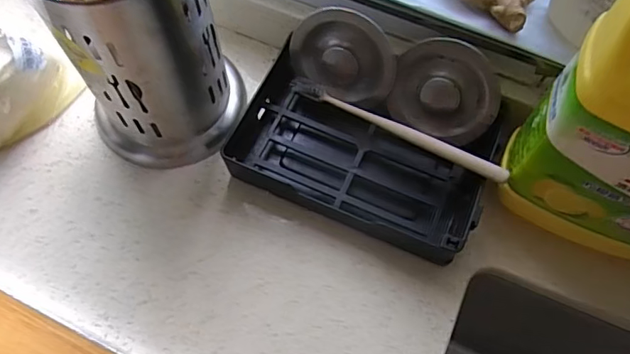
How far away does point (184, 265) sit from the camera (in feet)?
1.228

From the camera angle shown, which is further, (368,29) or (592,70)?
(368,29)

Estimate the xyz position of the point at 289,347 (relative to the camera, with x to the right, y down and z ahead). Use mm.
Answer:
(-17, 117, 350)

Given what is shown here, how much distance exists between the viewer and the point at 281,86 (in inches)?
16.60

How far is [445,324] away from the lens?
0.359 m

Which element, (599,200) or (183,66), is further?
(183,66)

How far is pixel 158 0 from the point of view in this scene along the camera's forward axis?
0.299 meters

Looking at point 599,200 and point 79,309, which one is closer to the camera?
point 599,200

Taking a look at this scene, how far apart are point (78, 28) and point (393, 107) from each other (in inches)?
9.08

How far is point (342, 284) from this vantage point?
0.368 m

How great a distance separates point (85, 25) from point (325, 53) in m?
0.174

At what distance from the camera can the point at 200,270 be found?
373 millimetres

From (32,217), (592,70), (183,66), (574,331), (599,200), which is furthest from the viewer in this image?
(574,331)

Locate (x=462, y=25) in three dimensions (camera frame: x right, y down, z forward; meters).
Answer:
(0.106, -0.109, 0.362)

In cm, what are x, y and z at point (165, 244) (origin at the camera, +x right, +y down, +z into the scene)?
(-11.0, 5.0, 38.1)

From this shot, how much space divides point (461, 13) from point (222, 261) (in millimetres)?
248

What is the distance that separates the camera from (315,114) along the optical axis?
43.3 centimetres

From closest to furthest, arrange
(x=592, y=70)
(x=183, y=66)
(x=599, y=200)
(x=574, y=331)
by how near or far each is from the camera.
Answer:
(x=592, y=70) → (x=599, y=200) → (x=183, y=66) → (x=574, y=331)

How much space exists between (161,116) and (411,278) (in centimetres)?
21.5

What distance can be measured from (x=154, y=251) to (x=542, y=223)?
0.289m

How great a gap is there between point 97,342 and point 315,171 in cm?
19.2

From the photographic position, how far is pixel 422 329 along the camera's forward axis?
0.357 meters

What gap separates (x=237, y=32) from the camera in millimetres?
456
